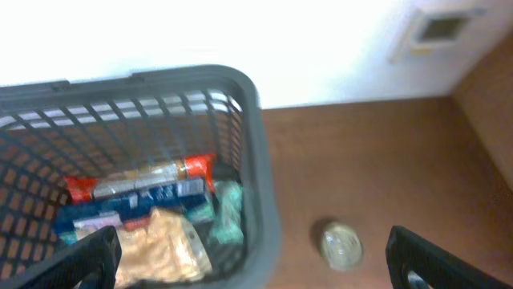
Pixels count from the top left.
how far away is the basket at (x=94, y=128) from the camera in this shot
(A) 74.1cm
(B) 42.9cm
Answer: (B) 42.9cm
Is the gripper more to the left than the basket at (x=94, y=128) is?
(A) No
(B) Yes
Answer: (A) No
